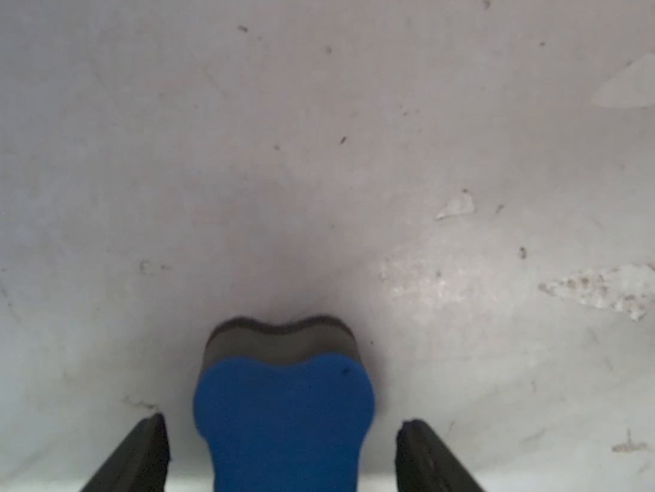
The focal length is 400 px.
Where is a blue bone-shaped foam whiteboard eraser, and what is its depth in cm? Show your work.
Location: (284, 482)
Edges: (208, 446), (362, 446)
Span in the image = 362 − 208 = 154 px
Actual span ≈ 3.2 cm
Distance = focal length × actual span ÷ span in the image = 400 × 3.2 ÷ 154 = 8.3 cm
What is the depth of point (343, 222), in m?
0.096
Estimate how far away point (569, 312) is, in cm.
10.3
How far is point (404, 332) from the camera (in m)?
0.102
